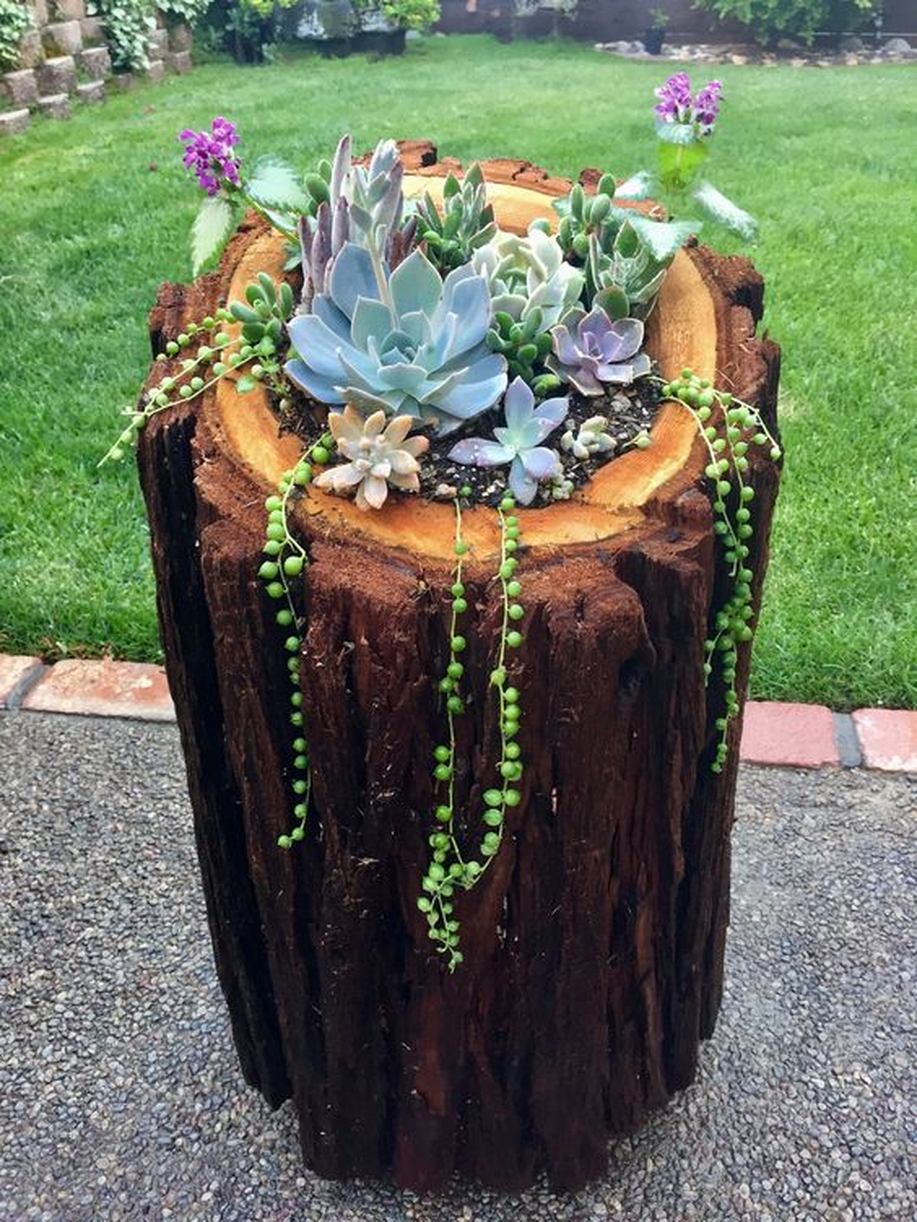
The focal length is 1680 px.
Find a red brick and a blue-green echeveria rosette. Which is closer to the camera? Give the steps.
Red brick: at (103, 691), depth ≈ 209.3 cm
Blue-green echeveria rosette: at (399, 342), depth ≈ 121.5 cm
Depths: 121.5 < 209.3
Answer: blue-green echeveria rosette
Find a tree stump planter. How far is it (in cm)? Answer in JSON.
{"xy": [587, 740], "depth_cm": 119.7}
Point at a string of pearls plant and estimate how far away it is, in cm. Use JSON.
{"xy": [444, 753], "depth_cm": 120.1}
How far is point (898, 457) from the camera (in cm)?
252.4
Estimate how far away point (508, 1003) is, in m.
1.352
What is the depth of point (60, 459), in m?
2.561
